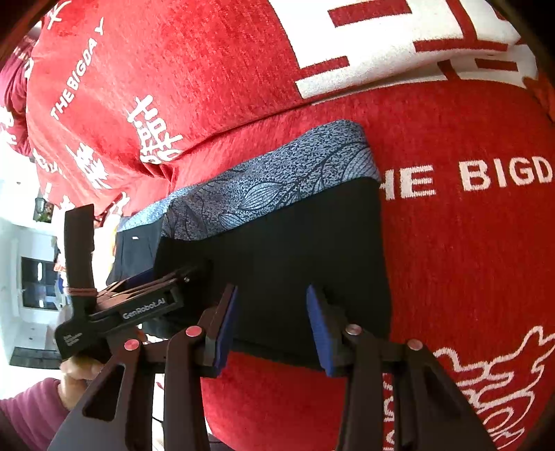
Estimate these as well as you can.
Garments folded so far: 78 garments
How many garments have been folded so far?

So far, 78 garments have been folded.

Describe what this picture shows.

A two-fingered gripper is held over a folded black garment with a patterned grey band, on red fabric with white lettering, and a hand is visible at the left.

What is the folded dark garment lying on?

It is lying on a red fabric surface with white lettering and designs.

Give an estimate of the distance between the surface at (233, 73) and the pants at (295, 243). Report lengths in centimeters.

Measured point to point, the surface at (233, 73) and the pants at (295, 243) are 18.4 cm apart.

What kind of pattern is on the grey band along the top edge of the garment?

A swirling paisley pattern

